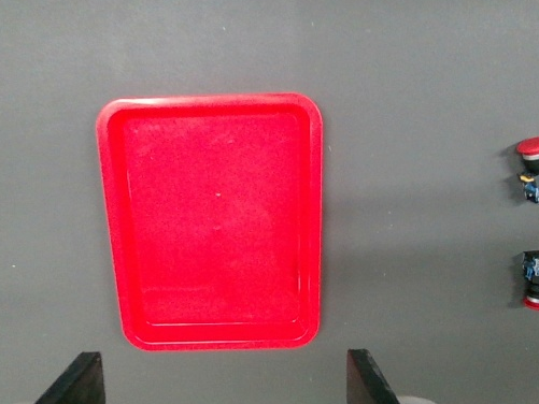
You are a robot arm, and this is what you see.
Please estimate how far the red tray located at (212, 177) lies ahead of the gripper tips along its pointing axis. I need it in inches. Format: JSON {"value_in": 14.7}
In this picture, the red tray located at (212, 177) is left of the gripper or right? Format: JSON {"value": "left"}
